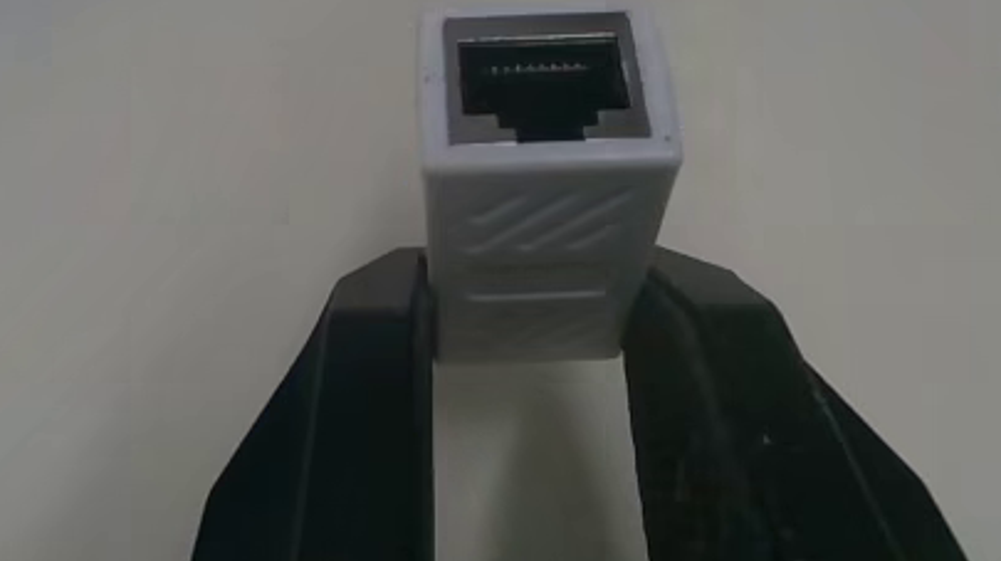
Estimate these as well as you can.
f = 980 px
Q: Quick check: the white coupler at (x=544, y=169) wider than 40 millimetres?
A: No.
